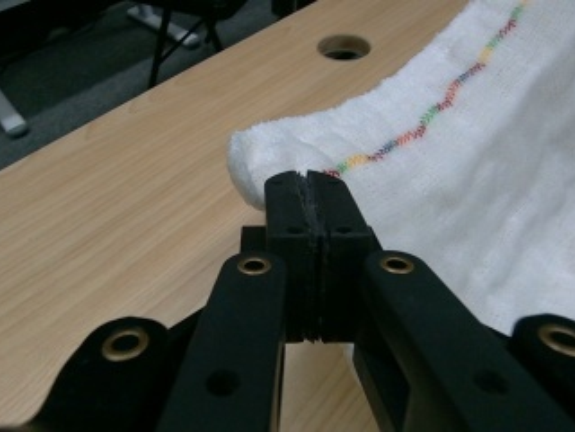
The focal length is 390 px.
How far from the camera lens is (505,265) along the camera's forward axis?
186 millimetres

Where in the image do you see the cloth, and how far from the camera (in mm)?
(521, 171), 198 mm

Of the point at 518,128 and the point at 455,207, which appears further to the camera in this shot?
the point at 518,128

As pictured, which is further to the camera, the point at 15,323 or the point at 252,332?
the point at 15,323

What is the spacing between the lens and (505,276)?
7.27 inches

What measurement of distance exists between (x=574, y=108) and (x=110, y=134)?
302 mm

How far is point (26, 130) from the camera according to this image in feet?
4.475

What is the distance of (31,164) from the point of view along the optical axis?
27.8cm

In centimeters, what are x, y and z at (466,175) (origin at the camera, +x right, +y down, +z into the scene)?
(7.9, -1.8, 17.5)

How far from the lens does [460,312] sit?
6.4 cm

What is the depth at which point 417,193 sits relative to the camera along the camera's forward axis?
15.9 cm

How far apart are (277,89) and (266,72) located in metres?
0.028

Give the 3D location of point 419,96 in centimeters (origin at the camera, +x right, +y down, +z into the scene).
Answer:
(6.2, -5.6, 18.5)

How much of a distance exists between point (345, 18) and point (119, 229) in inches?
12.31

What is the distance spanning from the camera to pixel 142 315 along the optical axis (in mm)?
202

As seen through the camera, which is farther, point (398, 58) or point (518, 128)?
point (398, 58)

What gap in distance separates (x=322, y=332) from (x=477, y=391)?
4.4cm

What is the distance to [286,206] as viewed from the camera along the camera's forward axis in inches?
3.76
